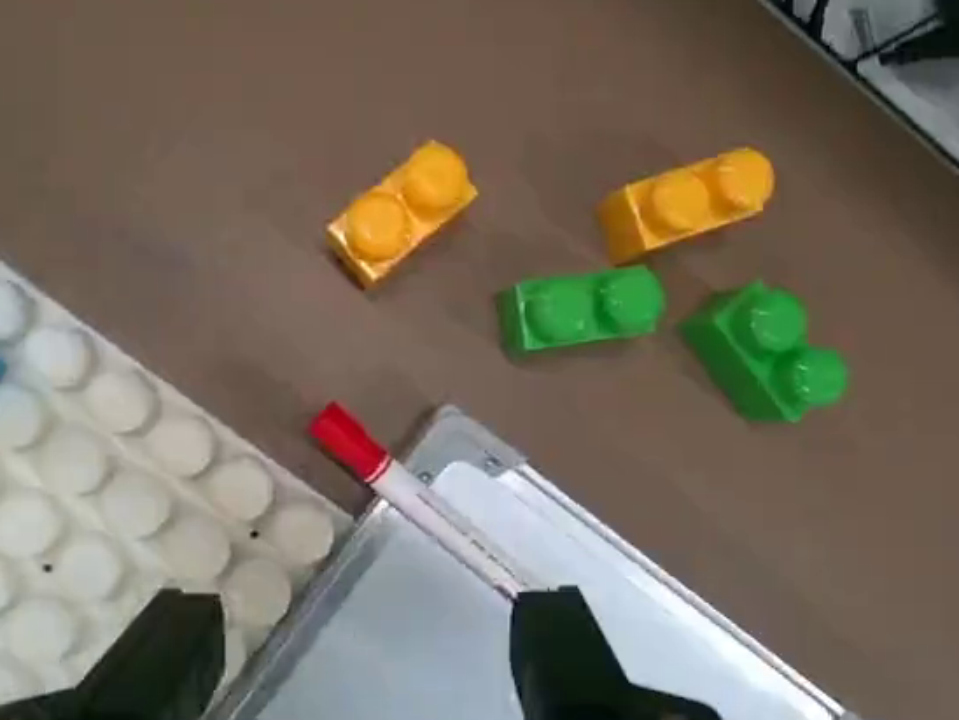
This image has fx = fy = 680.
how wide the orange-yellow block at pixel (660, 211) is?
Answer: 3.0 cm
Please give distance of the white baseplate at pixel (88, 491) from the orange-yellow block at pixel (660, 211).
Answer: 27.0 cm
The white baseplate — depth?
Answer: 27.8 cm
